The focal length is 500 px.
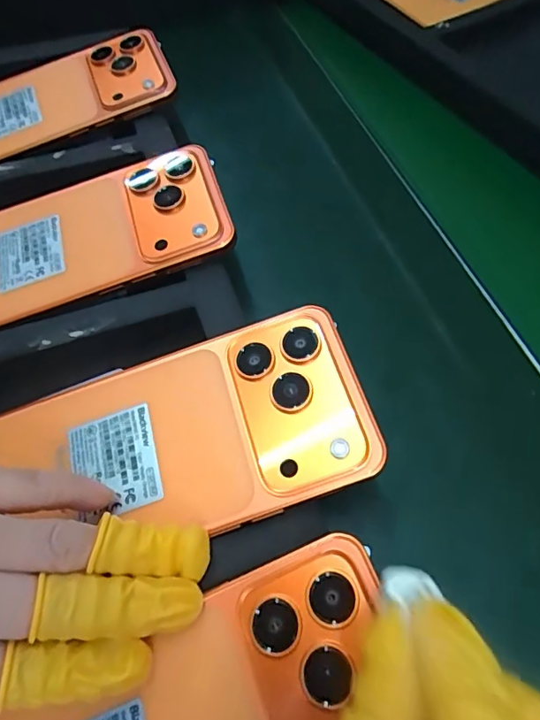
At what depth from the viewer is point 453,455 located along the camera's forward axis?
24.2 cm

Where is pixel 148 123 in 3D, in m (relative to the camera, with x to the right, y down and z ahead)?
(-0.076, -0.147, 0.295)

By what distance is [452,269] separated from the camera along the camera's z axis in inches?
11.45

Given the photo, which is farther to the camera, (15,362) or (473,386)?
(473,386)

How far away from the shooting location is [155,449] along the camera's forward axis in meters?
0.205

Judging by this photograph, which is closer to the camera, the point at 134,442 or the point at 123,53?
the point at 134,442

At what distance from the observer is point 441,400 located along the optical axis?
0.255 meters

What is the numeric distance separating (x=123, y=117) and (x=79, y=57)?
6.9 cm

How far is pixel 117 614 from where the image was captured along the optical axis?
6.46 inches

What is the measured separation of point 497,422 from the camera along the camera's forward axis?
0.249 metres

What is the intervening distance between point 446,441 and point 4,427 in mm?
203

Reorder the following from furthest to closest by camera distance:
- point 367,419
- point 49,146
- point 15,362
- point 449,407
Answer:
point 49,146 > point 449,407 > point 15,362 > point 367,419

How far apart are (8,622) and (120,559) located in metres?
0.034

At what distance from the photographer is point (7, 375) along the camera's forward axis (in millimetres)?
226

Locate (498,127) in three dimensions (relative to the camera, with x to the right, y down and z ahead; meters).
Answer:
(0.166, -0.169, 0.343)

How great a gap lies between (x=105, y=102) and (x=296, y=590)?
0.288 meters

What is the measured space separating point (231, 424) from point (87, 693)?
0.094 m

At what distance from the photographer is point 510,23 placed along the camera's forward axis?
39.7 centimetres

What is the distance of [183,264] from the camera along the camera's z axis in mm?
242

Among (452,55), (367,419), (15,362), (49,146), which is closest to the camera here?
(367,419)

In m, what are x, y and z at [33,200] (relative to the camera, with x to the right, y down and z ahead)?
(-0.133, -0.091, 0.272)

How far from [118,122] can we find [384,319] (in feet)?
0.660
